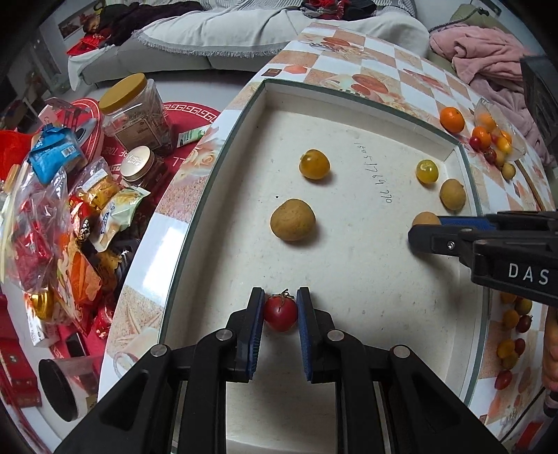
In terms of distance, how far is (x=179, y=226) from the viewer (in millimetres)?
147

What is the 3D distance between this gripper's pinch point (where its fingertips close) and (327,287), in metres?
0.030

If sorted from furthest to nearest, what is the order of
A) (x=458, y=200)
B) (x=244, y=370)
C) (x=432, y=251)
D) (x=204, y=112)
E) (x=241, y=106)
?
(x=204, y=112) > (x=241, y=106) > (x=458, y=200) > (x=432, y=251) > (x=244, y=370)

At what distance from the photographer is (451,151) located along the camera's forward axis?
161mm

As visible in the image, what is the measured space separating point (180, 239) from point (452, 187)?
227 mm

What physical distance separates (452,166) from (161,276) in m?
0.285

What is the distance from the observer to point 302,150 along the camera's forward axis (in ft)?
0.543

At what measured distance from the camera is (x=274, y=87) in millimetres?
161

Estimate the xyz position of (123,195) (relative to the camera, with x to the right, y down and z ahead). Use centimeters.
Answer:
(-25.1, -6.8, 27.2)

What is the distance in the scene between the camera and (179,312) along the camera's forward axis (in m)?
0.108

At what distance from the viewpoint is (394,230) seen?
0.145 meters

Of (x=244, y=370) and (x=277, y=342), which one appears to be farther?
(x=277, y=342)

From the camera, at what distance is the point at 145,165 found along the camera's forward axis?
31.2 cm

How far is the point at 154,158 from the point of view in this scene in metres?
0.329

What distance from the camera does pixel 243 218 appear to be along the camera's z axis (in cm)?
14.5

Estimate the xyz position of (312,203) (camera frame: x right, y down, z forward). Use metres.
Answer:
(0.022, -0.025, 0.149)

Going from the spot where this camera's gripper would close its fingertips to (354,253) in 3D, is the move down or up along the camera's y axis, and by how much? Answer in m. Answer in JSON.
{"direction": "up", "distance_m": 0.025}

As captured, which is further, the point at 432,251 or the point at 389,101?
the point at 389,101

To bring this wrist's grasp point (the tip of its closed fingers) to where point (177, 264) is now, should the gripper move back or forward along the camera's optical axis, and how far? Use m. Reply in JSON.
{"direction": "back", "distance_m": 0.029}

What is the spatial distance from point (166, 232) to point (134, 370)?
0.113m

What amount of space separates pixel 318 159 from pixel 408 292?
113mm

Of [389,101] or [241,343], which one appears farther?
[389,101]

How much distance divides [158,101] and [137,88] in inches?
3.33

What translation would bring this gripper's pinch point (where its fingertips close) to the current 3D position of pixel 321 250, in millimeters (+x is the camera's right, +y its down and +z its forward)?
(27, -27, 8)

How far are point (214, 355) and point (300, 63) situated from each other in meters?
0.330

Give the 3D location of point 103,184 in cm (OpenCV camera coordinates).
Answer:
(-32.2, -9.8, 28.2)

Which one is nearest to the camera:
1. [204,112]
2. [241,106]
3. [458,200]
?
[458,200]
